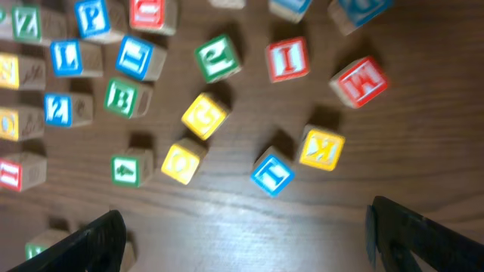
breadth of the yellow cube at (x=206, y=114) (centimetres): 3.1
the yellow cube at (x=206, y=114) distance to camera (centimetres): 21.8
